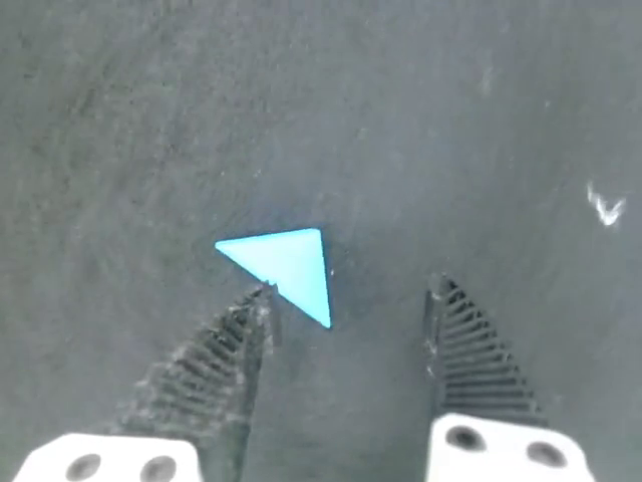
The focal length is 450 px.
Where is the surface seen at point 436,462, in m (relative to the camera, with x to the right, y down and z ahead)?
(0.019, 0.036, 0.072)

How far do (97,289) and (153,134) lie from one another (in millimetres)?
54

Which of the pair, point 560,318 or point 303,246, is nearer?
point 303,246

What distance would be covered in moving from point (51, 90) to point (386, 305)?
0.448ft

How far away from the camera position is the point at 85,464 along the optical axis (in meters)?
0.073

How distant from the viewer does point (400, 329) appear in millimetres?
183

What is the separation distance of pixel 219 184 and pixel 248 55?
0.045 meters

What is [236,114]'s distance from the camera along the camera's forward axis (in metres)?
0.156

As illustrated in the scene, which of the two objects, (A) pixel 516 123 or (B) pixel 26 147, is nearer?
(B) pixel 26 147

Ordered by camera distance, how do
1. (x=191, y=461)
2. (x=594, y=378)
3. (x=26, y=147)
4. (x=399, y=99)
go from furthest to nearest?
1. (x=594, y=378)
2. (x=399, y=99)
3. (x=26, y=147)
4. (x=191, y=461)

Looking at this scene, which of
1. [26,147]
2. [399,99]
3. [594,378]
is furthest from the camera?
[594,378]

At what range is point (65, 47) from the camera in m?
0.140

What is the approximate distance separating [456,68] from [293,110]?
6.3cm

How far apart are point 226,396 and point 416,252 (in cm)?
10.9

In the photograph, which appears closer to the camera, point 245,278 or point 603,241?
point 245,278

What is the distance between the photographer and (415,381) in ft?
0.614

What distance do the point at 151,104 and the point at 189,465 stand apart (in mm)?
114

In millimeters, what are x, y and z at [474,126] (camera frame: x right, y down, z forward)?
(61, -41, 174)

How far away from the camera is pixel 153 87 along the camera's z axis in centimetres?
14.9

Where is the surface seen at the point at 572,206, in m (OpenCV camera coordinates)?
(0.105, -0.012, 0.187)

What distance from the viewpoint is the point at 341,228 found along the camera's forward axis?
0.169m

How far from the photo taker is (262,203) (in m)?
0.158

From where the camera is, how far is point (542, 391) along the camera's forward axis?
0.643ft
